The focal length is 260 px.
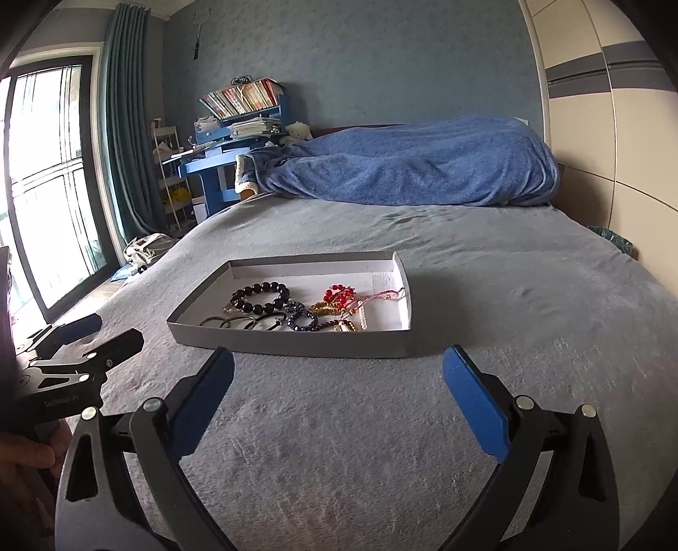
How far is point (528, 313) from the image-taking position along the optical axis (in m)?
0.276

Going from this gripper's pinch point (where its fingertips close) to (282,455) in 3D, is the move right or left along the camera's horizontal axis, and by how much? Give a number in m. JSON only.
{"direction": "left", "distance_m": 0.042}

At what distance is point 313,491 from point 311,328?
188mm

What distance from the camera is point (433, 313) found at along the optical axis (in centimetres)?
31.2

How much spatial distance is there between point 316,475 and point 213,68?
2488 mm

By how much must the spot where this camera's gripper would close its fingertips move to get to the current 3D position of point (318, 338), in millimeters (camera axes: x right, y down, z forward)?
(-18, 22, 119)

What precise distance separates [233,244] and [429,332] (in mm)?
528

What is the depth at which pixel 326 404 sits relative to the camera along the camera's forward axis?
0.210 m

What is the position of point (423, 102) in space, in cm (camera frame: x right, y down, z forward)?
(58.7, -118.3, 139.5)

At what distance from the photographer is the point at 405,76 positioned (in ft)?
4.359

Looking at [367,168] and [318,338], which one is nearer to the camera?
[318,338]

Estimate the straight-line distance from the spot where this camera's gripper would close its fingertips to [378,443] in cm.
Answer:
10.4

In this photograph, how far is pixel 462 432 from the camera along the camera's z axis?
16.3 centimetres

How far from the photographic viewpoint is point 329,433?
183mm

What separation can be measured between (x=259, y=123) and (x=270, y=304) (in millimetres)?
1237

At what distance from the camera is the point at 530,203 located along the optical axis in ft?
2.492

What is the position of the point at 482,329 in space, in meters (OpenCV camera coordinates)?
(0.172, 0.060, 0.270)

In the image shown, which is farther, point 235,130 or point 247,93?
point 247,93

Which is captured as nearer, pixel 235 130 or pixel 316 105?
pixel 235 130

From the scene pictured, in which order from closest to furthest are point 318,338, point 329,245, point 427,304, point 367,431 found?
point 367,431, point 318,338, point 427,304, point 329,245

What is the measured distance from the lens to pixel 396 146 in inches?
40.96

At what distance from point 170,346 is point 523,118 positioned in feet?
7.263

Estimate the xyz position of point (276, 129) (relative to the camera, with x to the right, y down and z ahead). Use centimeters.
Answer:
(-37.1, -93.4, 142.2)

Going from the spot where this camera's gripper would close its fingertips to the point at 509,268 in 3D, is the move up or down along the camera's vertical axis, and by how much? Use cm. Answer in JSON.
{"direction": "up", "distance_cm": 5.5}

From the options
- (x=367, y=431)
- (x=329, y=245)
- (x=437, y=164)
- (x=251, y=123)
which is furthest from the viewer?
(x=251, y=123)

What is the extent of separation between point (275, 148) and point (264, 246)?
34.87 inches

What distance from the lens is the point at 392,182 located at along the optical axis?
0.933m
